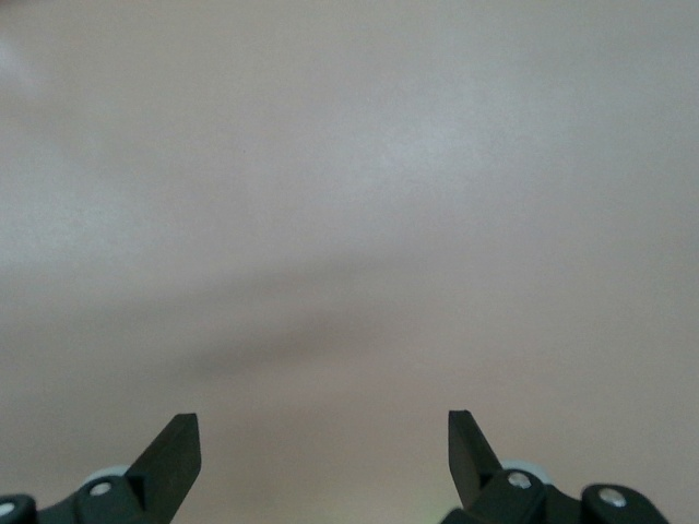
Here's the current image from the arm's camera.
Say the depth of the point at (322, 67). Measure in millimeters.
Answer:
about 591 millimeters
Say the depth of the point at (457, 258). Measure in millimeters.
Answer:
about 630 millimeters
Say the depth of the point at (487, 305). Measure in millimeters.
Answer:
about 637 millimeters
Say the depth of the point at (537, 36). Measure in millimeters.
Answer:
about 572 millimeters
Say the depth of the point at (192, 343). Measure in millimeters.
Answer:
about 663 millimeters
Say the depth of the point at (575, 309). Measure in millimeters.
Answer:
about 632 millimeters
